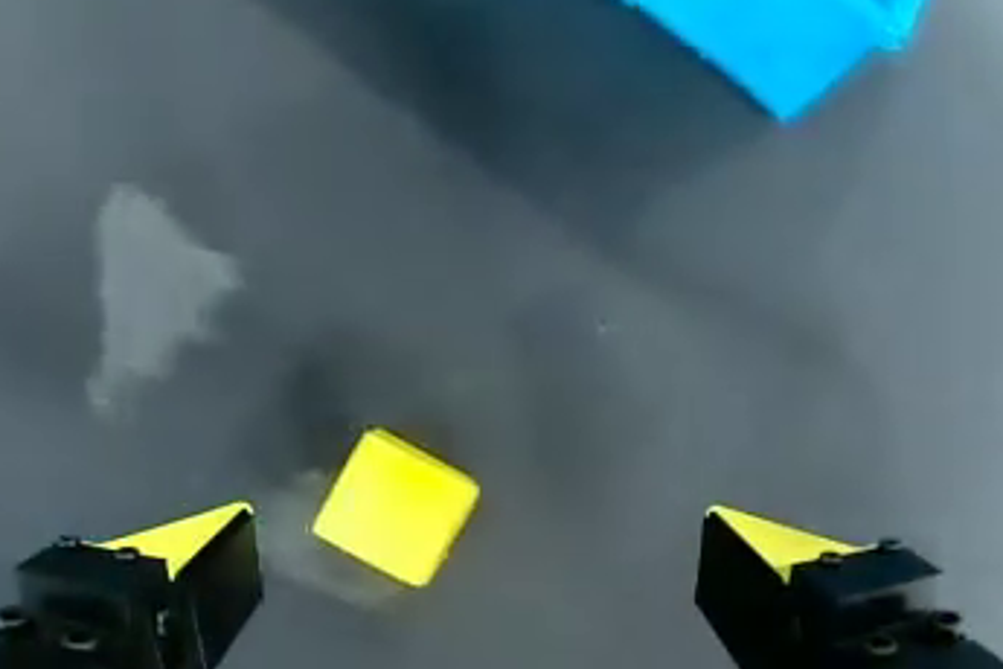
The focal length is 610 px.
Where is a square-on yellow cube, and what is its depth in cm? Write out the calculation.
Location: (399, 510)
Endpoints: (340, 477), (455, 540)
Apparent size = sqrt((455 - 340)^2 + (540 - 477)^2) = 131 px
Real size: about 3.2 cm
Distance = focal length * real size / apparent size = 610 * 3.2 / 131 = 14.9 cm
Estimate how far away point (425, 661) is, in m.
0.162
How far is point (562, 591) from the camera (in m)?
0.170
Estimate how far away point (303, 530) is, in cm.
16.8
